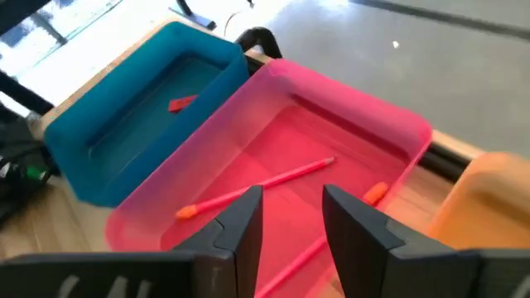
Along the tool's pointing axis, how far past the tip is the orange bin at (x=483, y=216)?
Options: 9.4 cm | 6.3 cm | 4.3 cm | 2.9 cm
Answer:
9.4 cm
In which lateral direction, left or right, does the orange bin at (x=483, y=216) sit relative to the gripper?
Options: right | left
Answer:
right
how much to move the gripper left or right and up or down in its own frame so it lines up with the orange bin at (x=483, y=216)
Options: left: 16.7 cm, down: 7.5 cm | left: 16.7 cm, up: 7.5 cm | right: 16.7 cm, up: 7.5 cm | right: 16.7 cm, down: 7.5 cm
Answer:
right: 16.7 cm, down: 7.5 cm
